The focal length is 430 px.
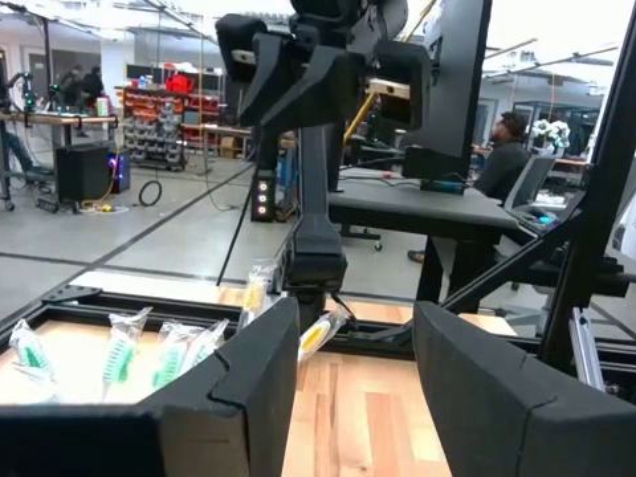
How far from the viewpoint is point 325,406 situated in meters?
0.488

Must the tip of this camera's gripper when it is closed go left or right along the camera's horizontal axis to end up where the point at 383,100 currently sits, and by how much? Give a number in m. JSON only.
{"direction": "right", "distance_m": 0.040}

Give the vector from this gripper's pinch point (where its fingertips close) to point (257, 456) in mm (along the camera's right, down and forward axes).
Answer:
(-19, 14, -43)

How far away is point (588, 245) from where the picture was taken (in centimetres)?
54.4

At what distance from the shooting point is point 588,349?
1.777 feet

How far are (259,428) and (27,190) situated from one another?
4759 mm

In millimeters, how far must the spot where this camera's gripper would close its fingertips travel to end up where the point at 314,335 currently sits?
439

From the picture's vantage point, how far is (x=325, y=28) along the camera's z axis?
328 millimetres

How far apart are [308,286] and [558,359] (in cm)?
36.1

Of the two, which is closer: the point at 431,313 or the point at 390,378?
the point at 431,313

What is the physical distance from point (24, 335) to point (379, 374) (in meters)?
0.430

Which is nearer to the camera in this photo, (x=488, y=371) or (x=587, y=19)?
(x=488, y=371)

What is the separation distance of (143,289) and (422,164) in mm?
789

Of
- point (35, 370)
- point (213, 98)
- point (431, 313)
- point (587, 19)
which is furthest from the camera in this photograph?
point (213, 98)

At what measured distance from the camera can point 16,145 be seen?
362.1 centimetres

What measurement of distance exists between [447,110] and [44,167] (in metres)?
3.889

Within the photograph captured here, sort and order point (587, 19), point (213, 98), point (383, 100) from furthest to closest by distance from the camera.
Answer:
point (213, 98), point (587, 19), point (383, 100)

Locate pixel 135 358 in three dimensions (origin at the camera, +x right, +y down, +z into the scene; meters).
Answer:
(-0.230, 0.151, 0.537)

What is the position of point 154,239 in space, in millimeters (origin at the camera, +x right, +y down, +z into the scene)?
(-1227, 6, 3209)

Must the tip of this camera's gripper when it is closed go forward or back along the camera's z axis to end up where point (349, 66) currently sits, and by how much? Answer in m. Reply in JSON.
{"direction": "forward", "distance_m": 0.196}

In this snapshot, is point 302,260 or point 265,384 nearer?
point 265,384

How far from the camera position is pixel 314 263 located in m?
0.538

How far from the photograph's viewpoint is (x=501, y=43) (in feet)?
12.979

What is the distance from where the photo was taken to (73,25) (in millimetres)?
4378

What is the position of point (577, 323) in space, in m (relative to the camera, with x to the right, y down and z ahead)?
(0.341, 0.113, 0.560)

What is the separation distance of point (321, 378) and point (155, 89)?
466.1 centimetres

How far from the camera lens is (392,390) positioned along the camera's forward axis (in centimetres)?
53.0
